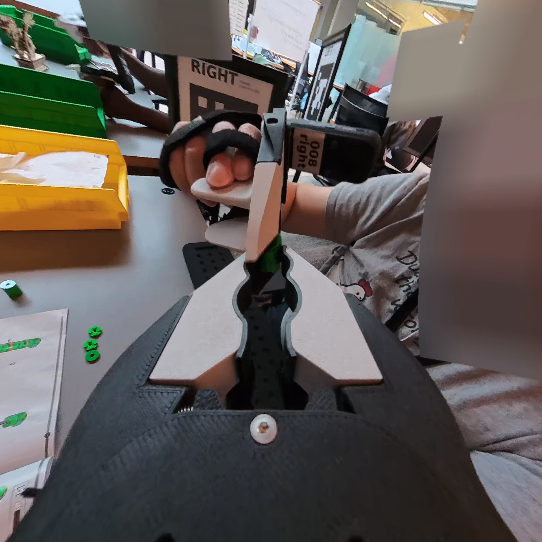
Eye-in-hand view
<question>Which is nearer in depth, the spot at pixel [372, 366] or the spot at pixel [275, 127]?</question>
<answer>spot at pixel [372, 366]</answer>
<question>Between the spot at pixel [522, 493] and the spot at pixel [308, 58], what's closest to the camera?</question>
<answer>spot at pixel [522, 493]</answer>
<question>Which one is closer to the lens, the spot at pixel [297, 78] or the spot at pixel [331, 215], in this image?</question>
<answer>spot at pixel [331, 215]</answer>
